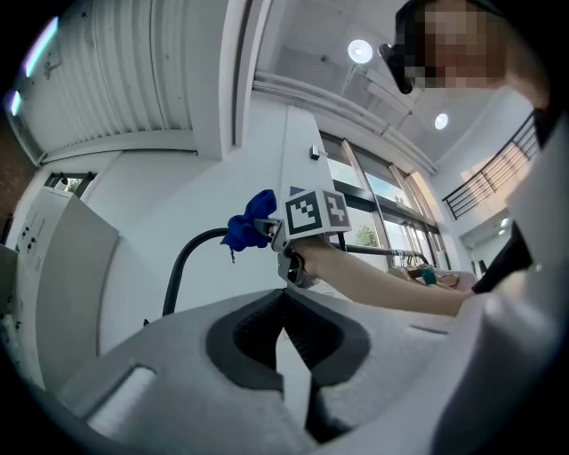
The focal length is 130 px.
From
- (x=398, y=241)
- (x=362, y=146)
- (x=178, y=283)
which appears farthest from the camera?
(x=362, y=146)

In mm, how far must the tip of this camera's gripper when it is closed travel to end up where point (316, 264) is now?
93

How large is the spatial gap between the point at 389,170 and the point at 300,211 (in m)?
4.296

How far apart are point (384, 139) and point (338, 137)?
1266mm

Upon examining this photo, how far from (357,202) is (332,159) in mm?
1088

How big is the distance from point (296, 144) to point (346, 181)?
42.13 inches

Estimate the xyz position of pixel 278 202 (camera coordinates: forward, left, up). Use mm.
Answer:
(947, 43, 167)

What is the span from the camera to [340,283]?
0.569ft

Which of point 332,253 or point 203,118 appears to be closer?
point 332,253

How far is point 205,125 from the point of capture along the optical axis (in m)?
0.745

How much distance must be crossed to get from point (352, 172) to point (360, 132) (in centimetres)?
133.9

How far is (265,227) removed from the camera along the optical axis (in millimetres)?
245

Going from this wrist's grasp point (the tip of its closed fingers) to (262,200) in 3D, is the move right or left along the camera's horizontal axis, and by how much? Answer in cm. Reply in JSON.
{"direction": "left", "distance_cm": 5.4}

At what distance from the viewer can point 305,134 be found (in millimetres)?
1589

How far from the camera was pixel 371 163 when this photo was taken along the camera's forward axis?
2.764m

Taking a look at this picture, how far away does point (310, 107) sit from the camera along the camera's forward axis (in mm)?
2204

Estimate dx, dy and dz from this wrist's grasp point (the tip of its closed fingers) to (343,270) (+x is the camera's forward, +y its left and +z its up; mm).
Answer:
(63, -74, -10)

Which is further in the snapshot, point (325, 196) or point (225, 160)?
point (225, 160)

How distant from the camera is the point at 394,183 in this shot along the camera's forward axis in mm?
2704

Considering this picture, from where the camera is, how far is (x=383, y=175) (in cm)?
267.2

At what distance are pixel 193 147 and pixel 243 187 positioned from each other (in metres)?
0.648

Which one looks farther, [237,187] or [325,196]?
[237,187]

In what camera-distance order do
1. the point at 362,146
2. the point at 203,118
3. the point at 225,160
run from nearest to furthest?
1. the point at 203,118
2. the point at 225,160
3. the point at 362,146

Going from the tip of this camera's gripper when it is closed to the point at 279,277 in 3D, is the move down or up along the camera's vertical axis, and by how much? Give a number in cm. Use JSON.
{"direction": "down", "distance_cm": 23.7}

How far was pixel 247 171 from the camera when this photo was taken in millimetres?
1033

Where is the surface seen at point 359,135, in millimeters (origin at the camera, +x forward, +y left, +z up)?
(2565, -1753, 2115)

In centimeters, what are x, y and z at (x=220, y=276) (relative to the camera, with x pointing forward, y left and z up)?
(65.6, 34.8, -27.7)
